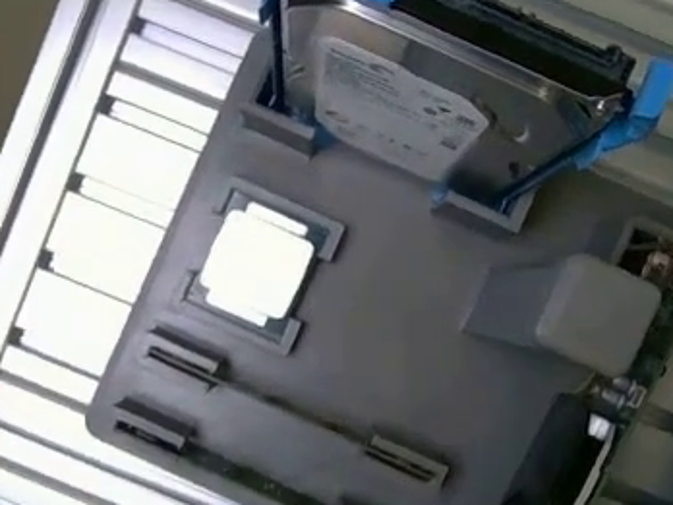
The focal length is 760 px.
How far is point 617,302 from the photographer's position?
0.218m

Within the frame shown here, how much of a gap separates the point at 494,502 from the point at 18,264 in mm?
252

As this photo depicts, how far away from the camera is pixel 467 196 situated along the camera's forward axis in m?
0.344

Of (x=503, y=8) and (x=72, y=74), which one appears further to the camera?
(x=72, y=74)

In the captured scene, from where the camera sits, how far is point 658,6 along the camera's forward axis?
0.376 metres

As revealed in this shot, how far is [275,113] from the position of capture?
320mm

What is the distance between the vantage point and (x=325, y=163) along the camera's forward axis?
1.173 ft

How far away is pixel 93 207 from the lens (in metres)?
0.360

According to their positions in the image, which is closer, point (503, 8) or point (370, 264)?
point (503, 8)

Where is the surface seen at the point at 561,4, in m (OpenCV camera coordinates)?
(0.105, -0.115, 0.375)

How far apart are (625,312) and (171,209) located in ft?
0.712

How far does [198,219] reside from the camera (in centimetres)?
35.3

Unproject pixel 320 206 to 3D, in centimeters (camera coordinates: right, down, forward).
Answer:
(-0.8, -2.1, 35.6)

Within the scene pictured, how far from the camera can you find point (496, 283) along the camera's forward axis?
331mm

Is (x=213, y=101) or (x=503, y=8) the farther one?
(x=213, y=101)

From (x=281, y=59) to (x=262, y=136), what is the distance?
0.234 feet

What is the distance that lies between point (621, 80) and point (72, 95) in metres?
0.258

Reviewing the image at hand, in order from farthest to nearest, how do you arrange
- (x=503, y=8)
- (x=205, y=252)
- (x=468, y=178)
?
1. (x=205, y=252)
2. (x=468, y=178)
3. (x=503, y=8)

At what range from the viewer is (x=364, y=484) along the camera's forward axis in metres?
0.348

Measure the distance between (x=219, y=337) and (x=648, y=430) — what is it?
0.208 meters

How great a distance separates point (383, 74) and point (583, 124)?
0.063 m

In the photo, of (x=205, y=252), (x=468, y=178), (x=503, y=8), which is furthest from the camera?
(x=205, y=252)

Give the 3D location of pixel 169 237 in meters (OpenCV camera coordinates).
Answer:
(-0.078, -0.007, 0.354)
